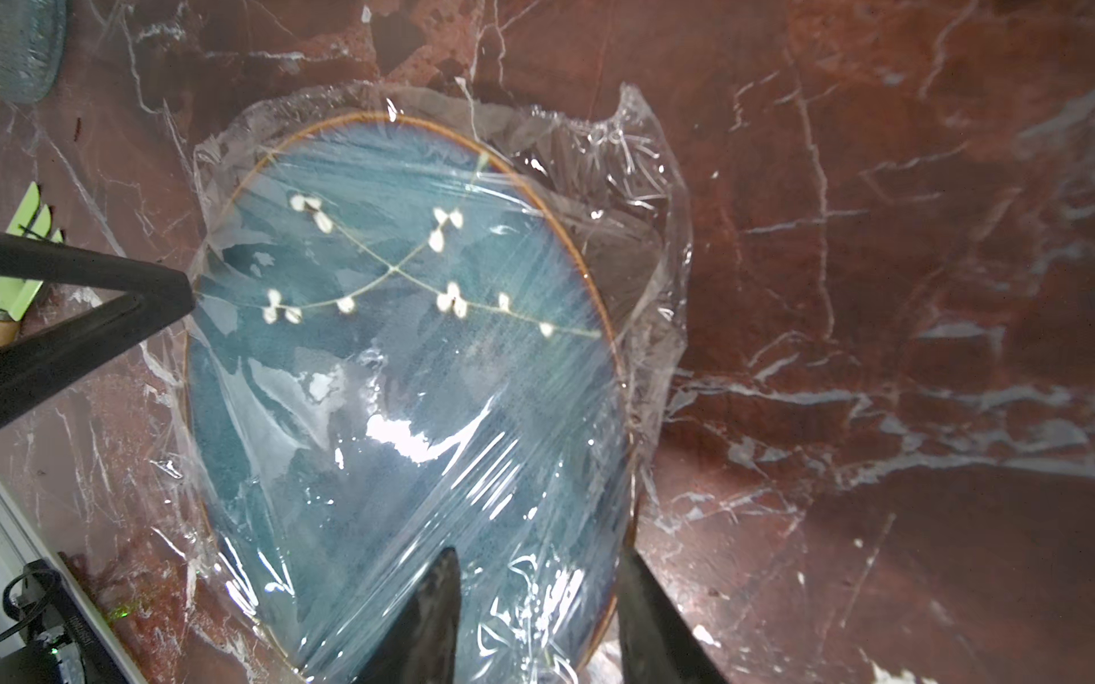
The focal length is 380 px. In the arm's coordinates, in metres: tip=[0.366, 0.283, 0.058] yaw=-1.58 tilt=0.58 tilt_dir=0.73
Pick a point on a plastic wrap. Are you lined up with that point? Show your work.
Plastic wrap: pixel (435, 340)
Where the gripper would land: (584, 498)
Error right in the image: about -0.056 m
Error up in the image: about 0.049 m
Image right, in the arm's axes = (cos(yaw), sin(yaw)) = (cos(-1.58), sin(-1.58)) = (-0.009, -1.000)
Image up, in the arm's axes = (-sin(yaw), cos(yaw)) = (1.000, -0.009)
Move = error right * image right + error up * image up = -0.056 * (-0.009, -1.000) + 0.049 * (1.000, -0.009) = (0.050, 0.056) m
New position = tip + move = (0.366, 0.283) + (0.050, 0.056) = (0.416, 0.339) m
Distance to move = sqrt(0.050^2 + 0.056^2) = 0.075 m
Lined up (within 0.02 m)? 0.075 >= 0.02, so no
